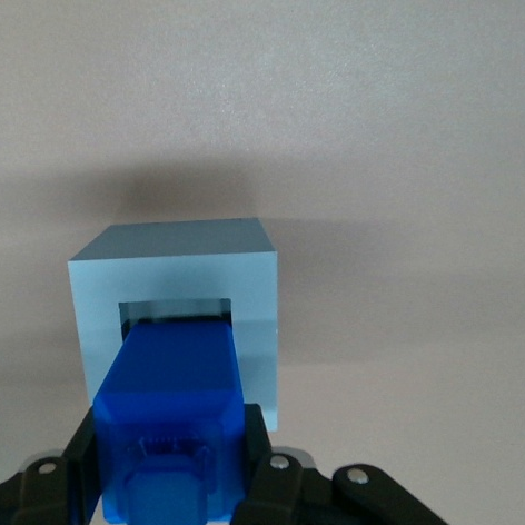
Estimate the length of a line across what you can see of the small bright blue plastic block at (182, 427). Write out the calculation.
True size ≈ 4.5 cm
Opposite edges: (95, 430), (243, 425)
Apparent size = √((243 - 95)² + (430 - 425)²) = 148 px
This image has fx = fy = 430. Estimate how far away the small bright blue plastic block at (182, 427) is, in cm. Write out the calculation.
Depth = focal length × true size / apparent size = 430 × 4.5 / 148 = 13.1 cm
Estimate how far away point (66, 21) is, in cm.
22.9
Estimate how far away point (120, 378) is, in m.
0.140
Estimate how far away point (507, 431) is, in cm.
30.0
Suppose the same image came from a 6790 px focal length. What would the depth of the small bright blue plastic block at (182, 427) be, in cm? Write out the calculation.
Depth = focal length × true size / apparent size = 6790 × 4.5 / 148 = 206.5 cm
